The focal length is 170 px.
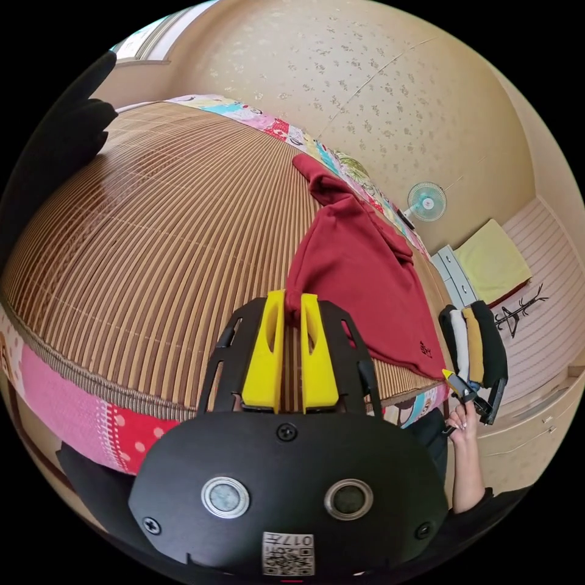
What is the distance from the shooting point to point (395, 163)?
1.302 meters

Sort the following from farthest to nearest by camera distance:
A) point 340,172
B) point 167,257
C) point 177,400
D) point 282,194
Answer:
point 340,172
point 282,194
point 167,257
point 177,400

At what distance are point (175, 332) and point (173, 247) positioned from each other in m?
0.101

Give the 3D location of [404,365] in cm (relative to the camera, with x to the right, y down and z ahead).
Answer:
(22.8, 14.0, 30.1)

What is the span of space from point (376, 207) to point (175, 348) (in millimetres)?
1284

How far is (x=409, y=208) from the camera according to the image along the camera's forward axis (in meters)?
1.572

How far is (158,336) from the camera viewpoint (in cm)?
12.2

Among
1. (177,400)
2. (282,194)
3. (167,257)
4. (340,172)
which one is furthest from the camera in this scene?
(340,172)

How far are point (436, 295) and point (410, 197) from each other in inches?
50.62

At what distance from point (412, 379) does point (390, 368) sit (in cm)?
9.1

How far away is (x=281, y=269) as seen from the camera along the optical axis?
23.7cm

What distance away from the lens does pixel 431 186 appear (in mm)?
1200

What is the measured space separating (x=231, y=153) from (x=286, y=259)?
1.216 ft

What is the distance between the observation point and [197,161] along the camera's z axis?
25.9 cm

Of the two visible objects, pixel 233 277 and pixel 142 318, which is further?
pixel 233 277

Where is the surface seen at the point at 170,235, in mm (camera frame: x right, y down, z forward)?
(-151, -77, 168)

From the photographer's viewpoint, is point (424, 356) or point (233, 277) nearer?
point (233, 277)

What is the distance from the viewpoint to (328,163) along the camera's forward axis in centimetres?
90.3

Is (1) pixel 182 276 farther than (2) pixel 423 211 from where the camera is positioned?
No

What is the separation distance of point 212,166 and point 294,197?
203mm

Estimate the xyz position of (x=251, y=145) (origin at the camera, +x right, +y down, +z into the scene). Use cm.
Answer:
(-14.7, -51.5, 43.3)

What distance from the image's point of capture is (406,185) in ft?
4.880

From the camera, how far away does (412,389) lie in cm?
28.6
